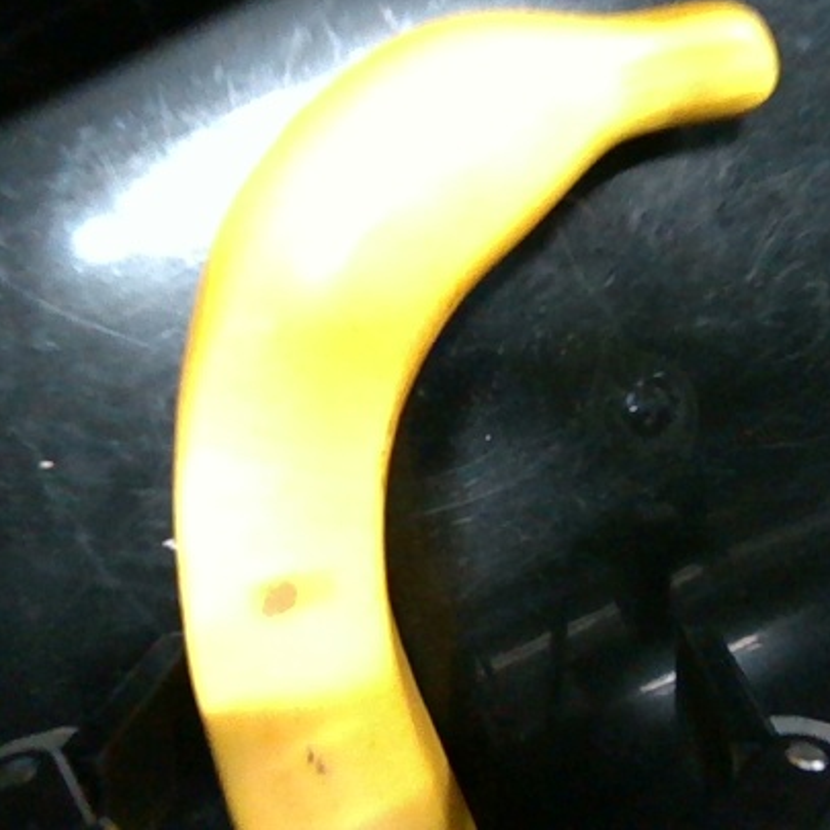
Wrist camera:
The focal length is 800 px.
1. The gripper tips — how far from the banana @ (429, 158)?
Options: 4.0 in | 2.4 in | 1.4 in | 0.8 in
4.0 in
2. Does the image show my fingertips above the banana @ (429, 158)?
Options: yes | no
no
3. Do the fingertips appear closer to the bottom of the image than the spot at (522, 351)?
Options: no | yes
yes
